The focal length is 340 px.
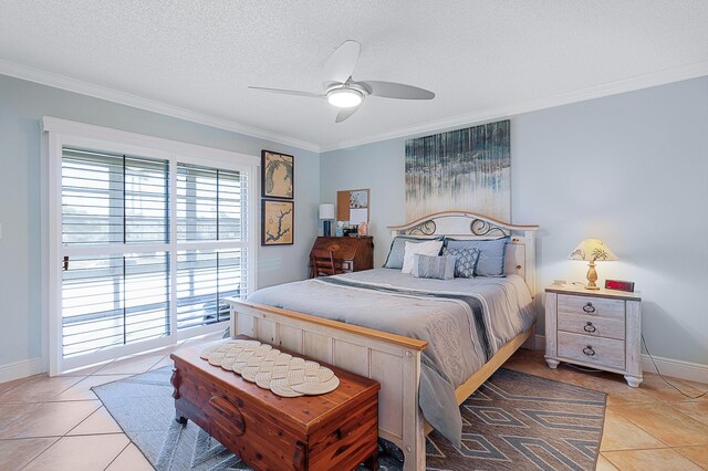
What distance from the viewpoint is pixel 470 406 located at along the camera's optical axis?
92.1 inches

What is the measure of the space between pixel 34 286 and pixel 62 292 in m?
0.19

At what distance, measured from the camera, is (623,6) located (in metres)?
1.99

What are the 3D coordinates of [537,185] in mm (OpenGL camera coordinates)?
(1854, 510, -3484)

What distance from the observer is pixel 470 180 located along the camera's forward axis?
387 cm

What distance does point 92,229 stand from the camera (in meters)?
3.10

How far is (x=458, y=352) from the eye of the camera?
194cm

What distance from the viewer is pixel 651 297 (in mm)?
2947

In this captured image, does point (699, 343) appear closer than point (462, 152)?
Yes

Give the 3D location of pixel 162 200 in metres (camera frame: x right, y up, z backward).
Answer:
(-1.99, 0.36, -3.56)

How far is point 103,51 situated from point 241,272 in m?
2.61

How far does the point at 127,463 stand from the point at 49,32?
2679 mm

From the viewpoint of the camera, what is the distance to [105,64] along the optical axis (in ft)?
8.75

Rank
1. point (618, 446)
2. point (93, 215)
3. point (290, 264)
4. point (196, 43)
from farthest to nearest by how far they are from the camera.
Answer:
point (290, 264), point (93, 215), point (196, 43), point (618, 446)

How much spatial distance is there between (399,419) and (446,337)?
49cm

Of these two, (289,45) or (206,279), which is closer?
(289,45)

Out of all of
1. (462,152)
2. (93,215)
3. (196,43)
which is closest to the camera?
(196,43)

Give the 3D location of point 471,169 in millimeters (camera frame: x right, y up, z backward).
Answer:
(1321, 738, -3857)

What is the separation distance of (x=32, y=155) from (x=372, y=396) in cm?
329

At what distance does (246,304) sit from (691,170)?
12.0ft

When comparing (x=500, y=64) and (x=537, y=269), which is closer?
(x=500, y=64)

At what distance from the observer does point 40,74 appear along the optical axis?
2.80 metres

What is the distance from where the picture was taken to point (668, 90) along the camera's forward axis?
2.85 metres
